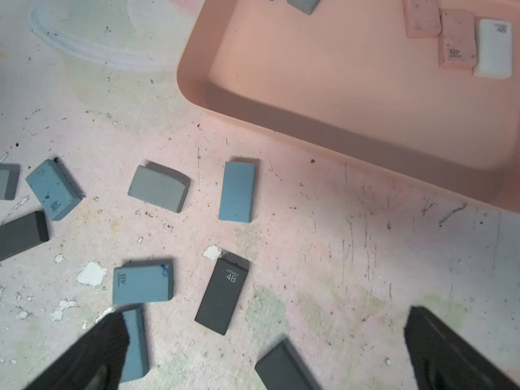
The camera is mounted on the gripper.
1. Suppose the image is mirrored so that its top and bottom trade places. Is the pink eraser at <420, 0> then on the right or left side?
right
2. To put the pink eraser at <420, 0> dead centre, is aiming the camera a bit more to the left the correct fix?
no
